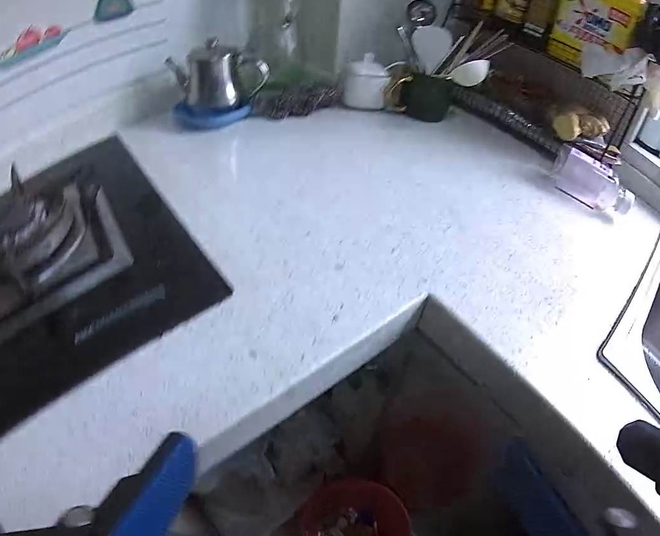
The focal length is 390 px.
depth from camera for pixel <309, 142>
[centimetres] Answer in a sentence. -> The distance between the lens and pixel <309, 142> is 51.3 centimetres.
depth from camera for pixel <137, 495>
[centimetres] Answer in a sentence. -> The distance between the lens and pixel <137, 495> is 7.0 centimetres.
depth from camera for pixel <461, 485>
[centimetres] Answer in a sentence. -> The distance between the lens and pixel <461, 485> is 45.0 centimetres.
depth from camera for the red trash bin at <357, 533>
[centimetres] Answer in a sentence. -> The distance between the lens and the red trash bin at <357, 533> is 75.7 centimetres.
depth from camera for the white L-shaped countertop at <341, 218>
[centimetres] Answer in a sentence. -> The distance between the lens and the white L-shaped countertop at <341, 218> is 39.6 centimetres.
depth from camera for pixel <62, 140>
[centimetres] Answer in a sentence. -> The distance between the lens and pixel <62, 140> is 49.4 centimetres.
